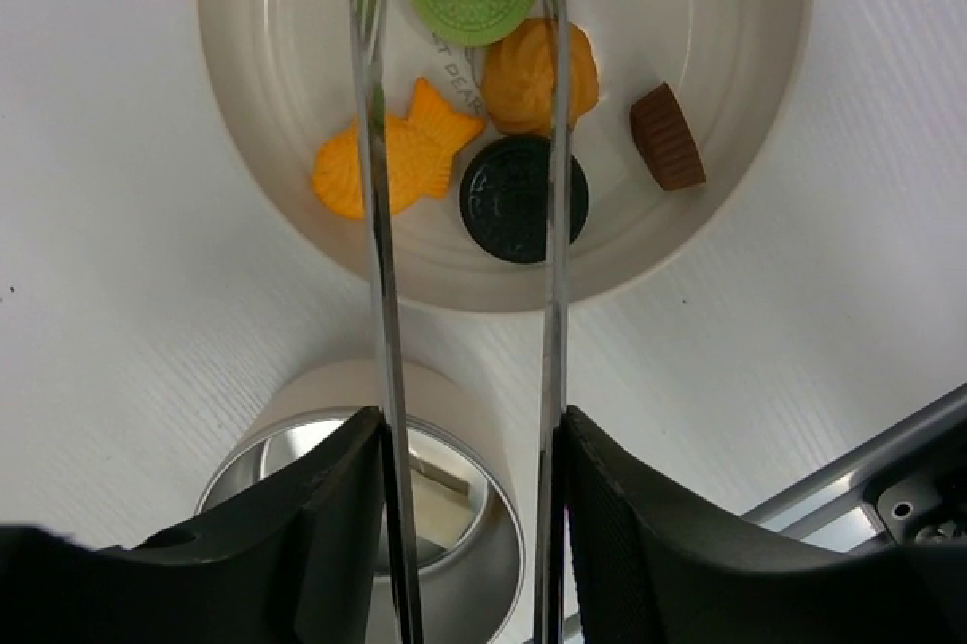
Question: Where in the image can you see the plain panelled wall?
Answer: I don't see the plain panelled wall anywhere in the frame.

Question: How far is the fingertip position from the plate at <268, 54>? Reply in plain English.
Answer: Measured at the fingertips, my distance to the plate at <268, 54> is 0.154 m.

